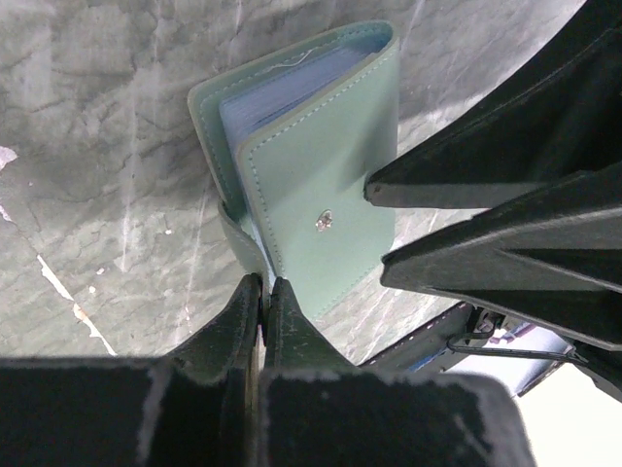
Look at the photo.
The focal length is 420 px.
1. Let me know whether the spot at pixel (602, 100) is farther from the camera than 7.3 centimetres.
yes
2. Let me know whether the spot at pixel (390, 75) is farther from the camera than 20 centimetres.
no
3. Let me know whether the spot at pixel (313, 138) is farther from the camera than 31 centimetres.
no
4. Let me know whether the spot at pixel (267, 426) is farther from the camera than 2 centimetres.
yes
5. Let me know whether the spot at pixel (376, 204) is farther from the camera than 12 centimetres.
yes
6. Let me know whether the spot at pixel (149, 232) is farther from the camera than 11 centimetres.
yes
